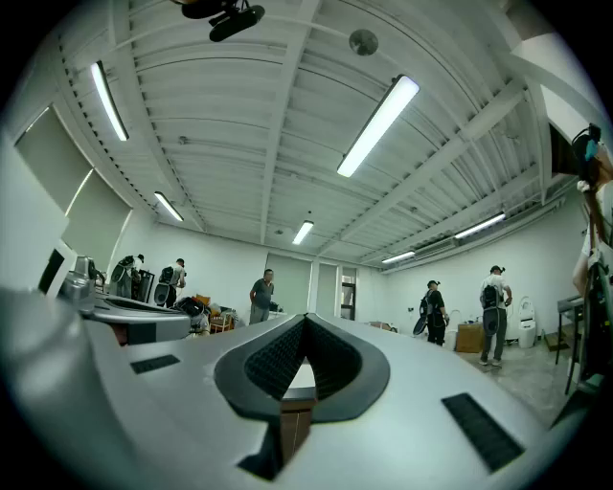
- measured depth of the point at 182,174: 2.013 m
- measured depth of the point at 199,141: 1.445 m
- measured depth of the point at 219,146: 1.569 m
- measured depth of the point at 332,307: 4.739 m
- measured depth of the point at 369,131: 1.054 m
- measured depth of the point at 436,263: 3.588 m
